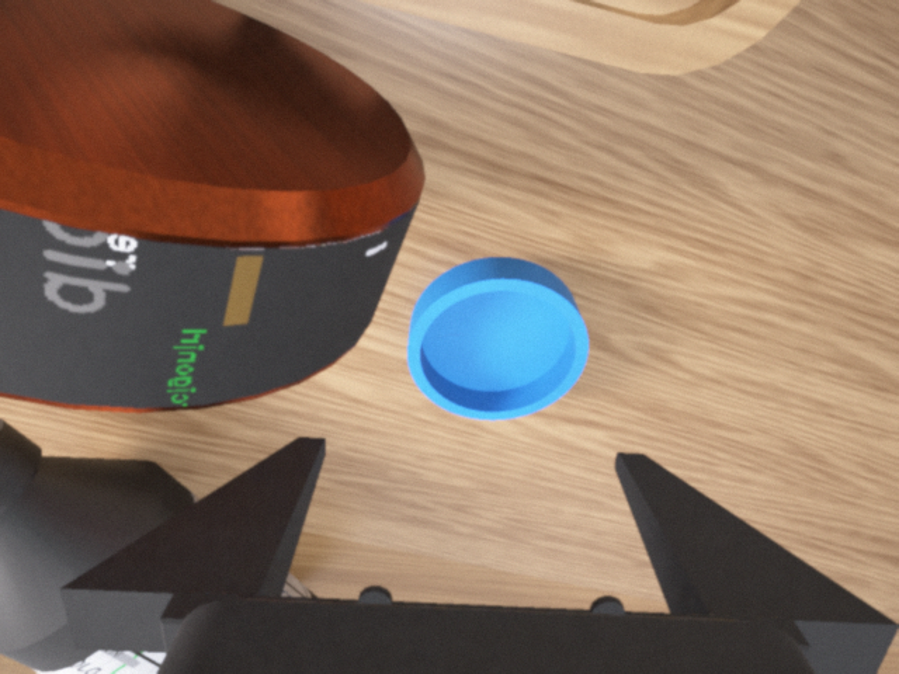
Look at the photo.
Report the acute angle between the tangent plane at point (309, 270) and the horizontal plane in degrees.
45
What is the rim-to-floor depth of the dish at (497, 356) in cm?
0.9
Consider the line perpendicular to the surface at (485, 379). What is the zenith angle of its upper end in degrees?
0
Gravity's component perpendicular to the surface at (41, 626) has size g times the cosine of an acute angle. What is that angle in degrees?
37
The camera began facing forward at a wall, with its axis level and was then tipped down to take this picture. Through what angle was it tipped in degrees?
53
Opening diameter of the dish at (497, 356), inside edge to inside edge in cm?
4.3
